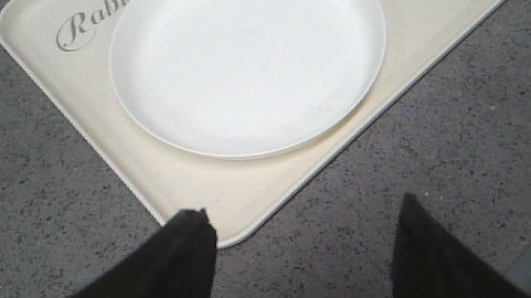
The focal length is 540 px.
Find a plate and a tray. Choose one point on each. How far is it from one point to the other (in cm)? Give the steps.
Plate: pixel (248, 48), depth ≈ 37.6 cm
Tray: pixel (56, 25), depth ≈ 40.7 cm
Offset in the image plane ≈ 14.8 cm
Depth offset = 40.7 − 37.6 = 3.1 cm
Distance = √(offset in the image plane² + depth offset²) = √(14.8² + 3.1²) = 15.1 cm
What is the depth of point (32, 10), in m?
0.415
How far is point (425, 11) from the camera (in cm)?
38.3
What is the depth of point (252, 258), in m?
0.301
